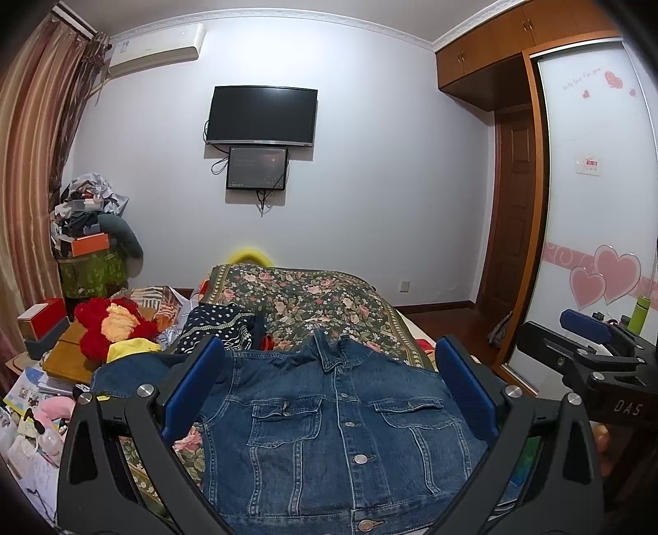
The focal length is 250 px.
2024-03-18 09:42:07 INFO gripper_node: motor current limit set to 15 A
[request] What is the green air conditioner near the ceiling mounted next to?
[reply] The air conditioner is white, not green, and it is mounted near the curtain.
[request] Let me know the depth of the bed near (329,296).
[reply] Somewhere near 0.922 m.
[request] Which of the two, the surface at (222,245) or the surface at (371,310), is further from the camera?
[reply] The surface at (222,245), it's more distant.
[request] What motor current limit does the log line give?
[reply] 15 A
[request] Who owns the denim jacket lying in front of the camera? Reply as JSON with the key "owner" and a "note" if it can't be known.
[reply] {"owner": null, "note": "The photo doesn't show who owns the jacket."}
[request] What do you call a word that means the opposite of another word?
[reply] An antonym
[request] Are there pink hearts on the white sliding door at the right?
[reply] Yes, there are.
